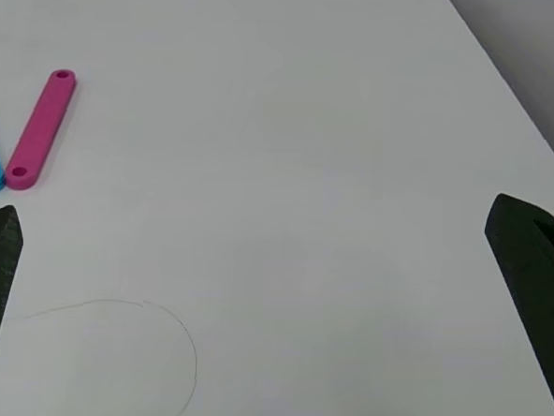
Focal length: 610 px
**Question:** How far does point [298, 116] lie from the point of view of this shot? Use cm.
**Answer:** 43.0 centimeters

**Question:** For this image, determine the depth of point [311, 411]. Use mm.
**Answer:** 251 millimeters

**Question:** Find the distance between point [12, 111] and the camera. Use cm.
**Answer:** 39.5 centimeters

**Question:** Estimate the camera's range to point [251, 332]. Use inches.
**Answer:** 11.0 inches

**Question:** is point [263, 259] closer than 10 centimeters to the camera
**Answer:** Nope

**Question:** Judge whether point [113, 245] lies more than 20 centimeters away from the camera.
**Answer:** Yep

